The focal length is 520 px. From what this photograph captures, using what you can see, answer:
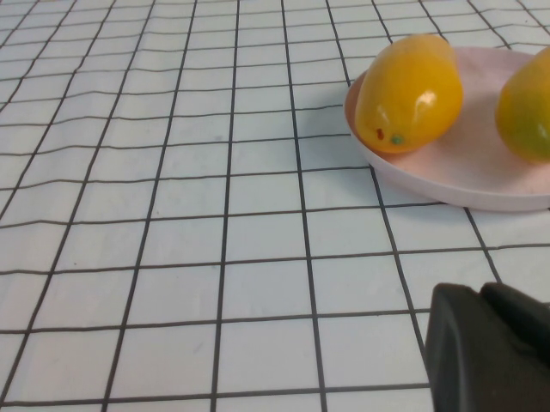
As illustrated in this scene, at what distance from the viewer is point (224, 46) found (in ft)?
1.631

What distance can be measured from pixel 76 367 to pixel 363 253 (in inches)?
6.30

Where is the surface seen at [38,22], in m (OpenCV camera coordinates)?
(-0.257, -0.210, 0.576)

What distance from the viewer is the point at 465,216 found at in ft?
1.010

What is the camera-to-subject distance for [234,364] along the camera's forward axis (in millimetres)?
247

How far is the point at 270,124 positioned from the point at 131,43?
0.687 feet

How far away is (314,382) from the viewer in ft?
0.778

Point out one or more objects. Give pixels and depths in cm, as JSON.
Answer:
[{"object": "pink plate", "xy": [446, 167], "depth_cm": 33.8}]

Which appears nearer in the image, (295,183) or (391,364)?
(391,364)

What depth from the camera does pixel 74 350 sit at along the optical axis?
25.9 cm

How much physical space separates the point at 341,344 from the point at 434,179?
13.5cm

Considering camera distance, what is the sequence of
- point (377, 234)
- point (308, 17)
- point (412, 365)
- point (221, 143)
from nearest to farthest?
1. point (412, 365)
2. point (377, 234)
3. point (221, 143)
4. point (308, 17)

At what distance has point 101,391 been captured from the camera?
0.242 m

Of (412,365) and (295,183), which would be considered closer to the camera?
(412,365)

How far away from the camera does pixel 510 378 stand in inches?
2.93

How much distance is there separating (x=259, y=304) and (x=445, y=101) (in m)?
0.164

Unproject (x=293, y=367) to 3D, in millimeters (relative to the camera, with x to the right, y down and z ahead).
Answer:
(10, 73, 243)

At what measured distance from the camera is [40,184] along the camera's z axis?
359 millimetres
